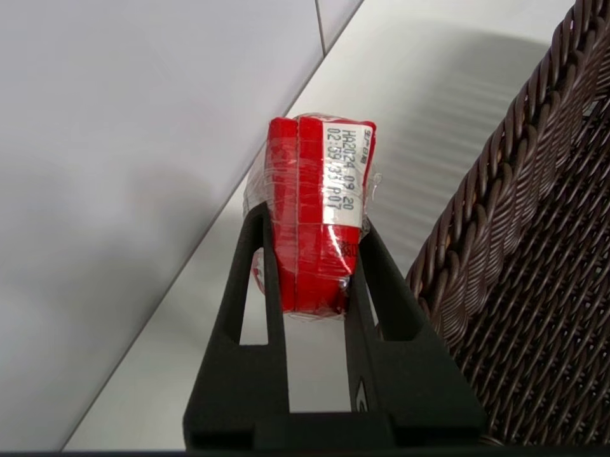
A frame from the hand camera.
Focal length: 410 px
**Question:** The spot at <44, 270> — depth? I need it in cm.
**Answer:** Roughly 20.8 cm from the viewpoint.

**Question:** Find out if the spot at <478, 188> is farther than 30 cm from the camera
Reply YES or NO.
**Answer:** NO.

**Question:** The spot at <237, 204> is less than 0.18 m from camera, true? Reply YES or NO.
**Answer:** NO.

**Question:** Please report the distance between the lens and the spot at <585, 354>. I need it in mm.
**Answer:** Close to 216 mm.

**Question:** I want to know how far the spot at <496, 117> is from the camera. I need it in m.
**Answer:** Maybe 0.294 m.

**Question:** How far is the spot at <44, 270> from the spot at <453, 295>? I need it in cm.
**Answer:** About 20.4 cm.

